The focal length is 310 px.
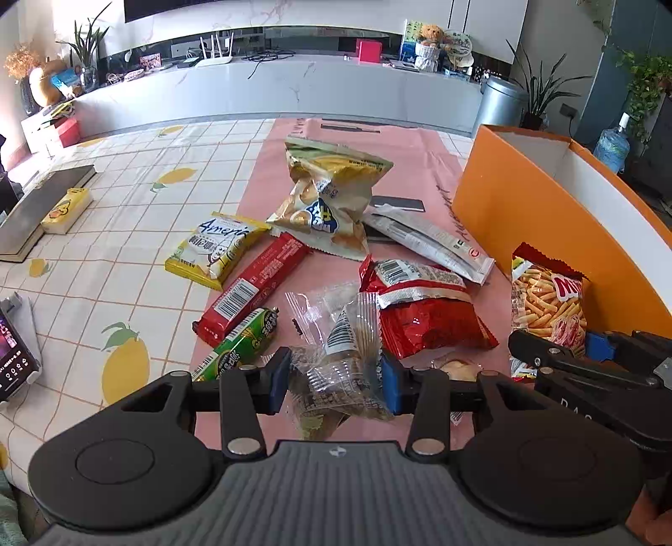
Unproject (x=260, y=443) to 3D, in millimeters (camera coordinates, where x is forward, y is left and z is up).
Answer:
(62, 18, -37)

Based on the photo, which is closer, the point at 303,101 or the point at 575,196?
the point at 575,196

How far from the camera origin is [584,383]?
0.10 metres

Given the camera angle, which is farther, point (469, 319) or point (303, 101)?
point (303, 101)

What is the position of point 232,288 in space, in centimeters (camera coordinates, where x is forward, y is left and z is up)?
(23.7, 8.3, -0.6)

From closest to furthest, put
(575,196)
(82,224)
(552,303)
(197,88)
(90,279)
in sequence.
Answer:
(552,303) → (90,279) → (82,224) → (575,196) → (197,88)

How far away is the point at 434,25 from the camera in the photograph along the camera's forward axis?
128.7 centimetres

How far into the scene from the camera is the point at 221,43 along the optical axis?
1.32 metres

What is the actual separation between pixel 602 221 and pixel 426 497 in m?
0.47

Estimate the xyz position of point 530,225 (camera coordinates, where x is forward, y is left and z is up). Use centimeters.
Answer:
(24.8, -17.8, 5.2)

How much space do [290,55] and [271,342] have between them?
5.887ft

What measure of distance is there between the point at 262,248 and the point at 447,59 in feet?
6.01

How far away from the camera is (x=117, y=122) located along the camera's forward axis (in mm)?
1388

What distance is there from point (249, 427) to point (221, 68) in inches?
70.09

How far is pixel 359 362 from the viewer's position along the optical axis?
0.446 ft

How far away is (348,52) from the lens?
1504 mm

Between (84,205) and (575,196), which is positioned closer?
(84,205)

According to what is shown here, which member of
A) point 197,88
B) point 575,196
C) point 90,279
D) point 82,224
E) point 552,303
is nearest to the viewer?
point 552,303

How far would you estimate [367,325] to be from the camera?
0.15m

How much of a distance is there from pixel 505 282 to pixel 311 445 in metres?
0.29

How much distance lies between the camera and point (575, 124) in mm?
1690

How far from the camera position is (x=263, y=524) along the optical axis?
39 mm

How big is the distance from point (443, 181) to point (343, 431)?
343 mm
